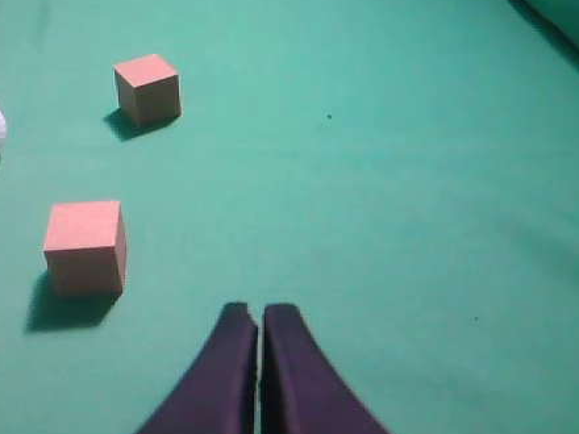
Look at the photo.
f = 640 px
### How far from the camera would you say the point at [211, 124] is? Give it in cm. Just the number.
40.1

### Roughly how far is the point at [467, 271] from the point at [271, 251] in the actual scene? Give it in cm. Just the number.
9.3

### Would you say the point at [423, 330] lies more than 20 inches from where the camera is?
No.

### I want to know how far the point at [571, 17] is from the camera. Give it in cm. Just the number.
47.9

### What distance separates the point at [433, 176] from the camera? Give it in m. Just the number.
0.366

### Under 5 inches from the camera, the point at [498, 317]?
No.

